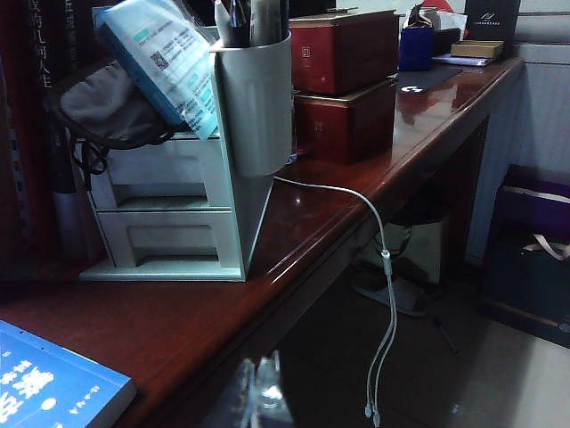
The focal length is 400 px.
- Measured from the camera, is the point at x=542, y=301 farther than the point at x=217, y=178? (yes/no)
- yes
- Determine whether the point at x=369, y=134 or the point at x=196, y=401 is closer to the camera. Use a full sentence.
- Between the point at x=369, y=134 and the point at x=196, y=401, the lens is nearest to the point at x=196, y=401.
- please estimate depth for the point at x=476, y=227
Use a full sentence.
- Measured from the camera, the point at x=476, y=227 is 57.0 inches away.
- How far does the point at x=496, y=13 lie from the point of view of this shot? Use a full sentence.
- The distance from the camera to the point at x=496, y=13 comes out to 44.6 inches.
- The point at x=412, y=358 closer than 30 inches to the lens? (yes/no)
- no
